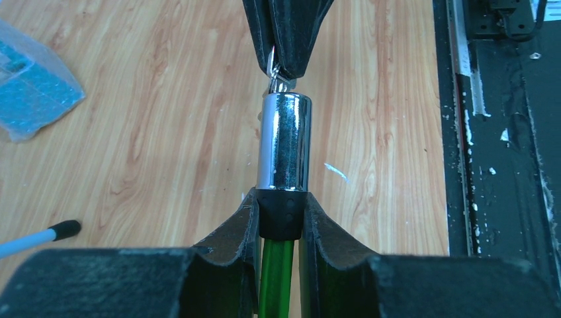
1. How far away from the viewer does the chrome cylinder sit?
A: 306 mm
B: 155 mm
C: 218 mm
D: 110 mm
D
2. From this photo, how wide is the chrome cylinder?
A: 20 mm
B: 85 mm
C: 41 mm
A
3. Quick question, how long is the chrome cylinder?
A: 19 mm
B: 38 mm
B
